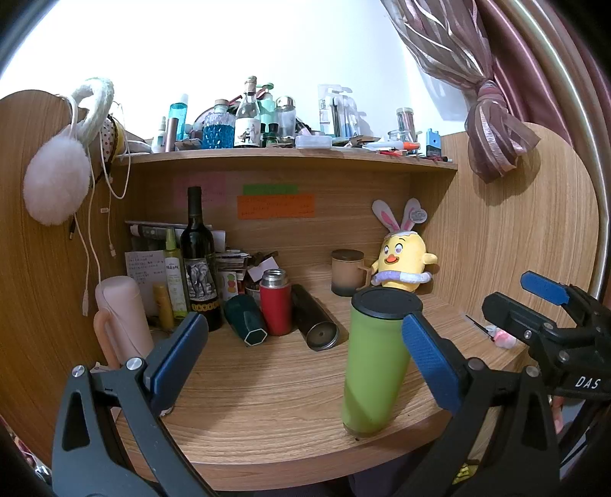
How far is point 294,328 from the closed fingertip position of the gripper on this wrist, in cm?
37.1

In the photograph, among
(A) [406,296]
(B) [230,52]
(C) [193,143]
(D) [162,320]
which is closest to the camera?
(A) [406,296]

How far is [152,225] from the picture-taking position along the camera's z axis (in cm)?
42.1

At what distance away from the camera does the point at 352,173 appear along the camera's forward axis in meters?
0.65

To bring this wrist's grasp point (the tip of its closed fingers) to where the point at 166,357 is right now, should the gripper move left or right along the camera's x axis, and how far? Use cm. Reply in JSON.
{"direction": "left", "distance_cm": 5.1}

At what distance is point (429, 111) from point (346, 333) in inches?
27.54

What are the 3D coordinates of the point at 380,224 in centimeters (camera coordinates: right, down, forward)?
(23.5, -7.5, 70.4)

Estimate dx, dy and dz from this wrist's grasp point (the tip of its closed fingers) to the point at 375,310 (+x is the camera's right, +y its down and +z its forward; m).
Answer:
(0.056, 0.015, 0.046)

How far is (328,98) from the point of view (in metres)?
0.54

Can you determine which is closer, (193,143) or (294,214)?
(193,143)

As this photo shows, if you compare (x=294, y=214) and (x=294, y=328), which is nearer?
(x=294, y=328)

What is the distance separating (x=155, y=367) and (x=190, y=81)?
0.73m

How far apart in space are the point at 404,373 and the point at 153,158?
487 mm

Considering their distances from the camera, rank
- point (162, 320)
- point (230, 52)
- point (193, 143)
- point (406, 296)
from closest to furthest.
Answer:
point (406, 296), point (193, 143), point (162, 320), point (230, 52)

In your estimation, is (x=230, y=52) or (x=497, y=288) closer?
(x=497, y=288)

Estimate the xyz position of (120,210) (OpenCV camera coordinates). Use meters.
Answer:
(-0.387, -0.080, 0.374)

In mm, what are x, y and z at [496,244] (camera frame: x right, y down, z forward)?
(416, -8, 386)

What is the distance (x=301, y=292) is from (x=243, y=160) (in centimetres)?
31.1

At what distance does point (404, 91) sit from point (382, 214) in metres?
0.47

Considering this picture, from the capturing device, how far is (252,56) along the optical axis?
512 millimetres

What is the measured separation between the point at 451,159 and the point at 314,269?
489 millimetres

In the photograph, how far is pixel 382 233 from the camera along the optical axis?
2.337 ft

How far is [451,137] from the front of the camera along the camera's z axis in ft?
1.55

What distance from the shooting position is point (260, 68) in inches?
20.80

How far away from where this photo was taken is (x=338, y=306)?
576 millimetres

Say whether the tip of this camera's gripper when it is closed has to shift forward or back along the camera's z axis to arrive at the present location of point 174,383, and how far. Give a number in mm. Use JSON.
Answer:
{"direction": "back", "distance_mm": 64}

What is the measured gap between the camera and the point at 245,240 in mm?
624
